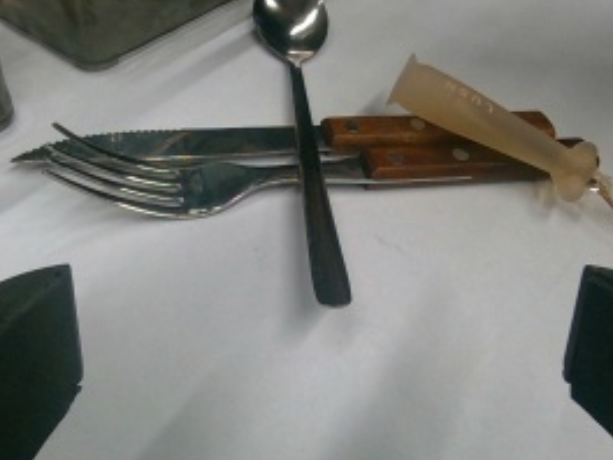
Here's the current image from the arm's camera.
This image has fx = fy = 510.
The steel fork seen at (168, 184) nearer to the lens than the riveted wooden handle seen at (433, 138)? yep
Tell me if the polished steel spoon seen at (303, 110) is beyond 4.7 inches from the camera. yep
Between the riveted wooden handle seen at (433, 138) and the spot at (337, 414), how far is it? about 113 millimeters
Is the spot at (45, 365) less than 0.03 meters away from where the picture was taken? nope
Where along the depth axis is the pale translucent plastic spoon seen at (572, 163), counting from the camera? about 187 millimeters
